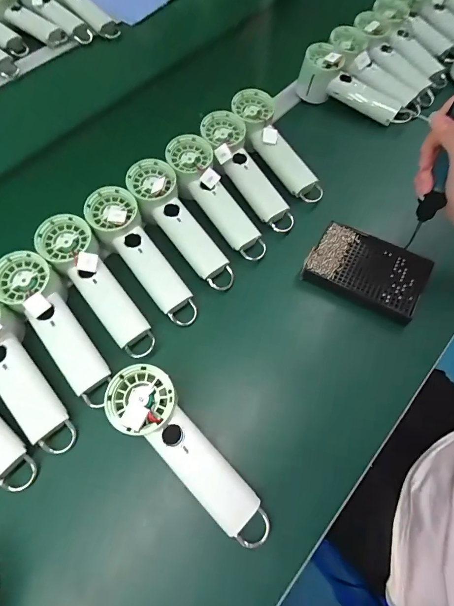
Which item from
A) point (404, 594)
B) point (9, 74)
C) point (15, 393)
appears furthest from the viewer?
point (9, 74)

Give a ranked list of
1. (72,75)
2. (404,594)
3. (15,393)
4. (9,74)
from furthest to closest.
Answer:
(72,75) > (9,74) > (404,594) > (15,393)

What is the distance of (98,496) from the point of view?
1.178 feet

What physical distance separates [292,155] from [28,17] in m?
0.636

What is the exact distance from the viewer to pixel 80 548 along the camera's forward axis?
0.334 meters

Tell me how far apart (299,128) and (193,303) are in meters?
0.362

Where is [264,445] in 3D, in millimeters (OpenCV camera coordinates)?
(44, 169, 404)

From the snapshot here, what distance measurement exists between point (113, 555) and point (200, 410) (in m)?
0.161

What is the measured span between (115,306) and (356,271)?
0.981 ft

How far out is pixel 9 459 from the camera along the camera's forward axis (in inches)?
13.19

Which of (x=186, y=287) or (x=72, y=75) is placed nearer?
(x=186, y=287)

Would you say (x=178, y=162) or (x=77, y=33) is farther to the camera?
(x=77, y=33)

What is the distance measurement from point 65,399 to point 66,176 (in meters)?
0.490

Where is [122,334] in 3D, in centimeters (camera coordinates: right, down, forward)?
(-12.1, 3.6, 39.5)

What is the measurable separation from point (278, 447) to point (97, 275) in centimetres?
29.7

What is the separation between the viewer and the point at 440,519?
381mm

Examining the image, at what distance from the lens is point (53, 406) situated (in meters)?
0.359

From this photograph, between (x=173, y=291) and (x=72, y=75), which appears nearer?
(x=173, y=291)

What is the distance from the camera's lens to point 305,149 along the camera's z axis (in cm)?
57.3

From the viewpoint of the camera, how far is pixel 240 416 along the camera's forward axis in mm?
408

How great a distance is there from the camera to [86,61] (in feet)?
2.356

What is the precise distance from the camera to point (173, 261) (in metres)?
0.430

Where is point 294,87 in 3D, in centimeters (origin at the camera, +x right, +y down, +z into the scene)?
(11.3, -36.3, 57.4)
